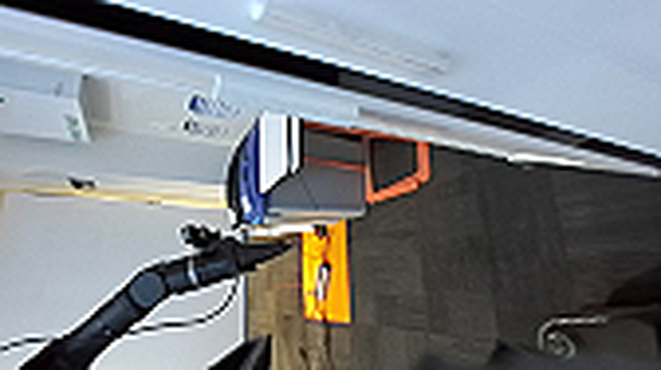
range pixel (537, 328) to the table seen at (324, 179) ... 1.14 meters
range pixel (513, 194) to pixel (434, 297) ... 0.55 meters
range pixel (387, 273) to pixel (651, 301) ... 1.06 meters
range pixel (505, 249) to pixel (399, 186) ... 0.66 meters
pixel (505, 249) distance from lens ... 1.21 meters
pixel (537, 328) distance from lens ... 1.08 meters
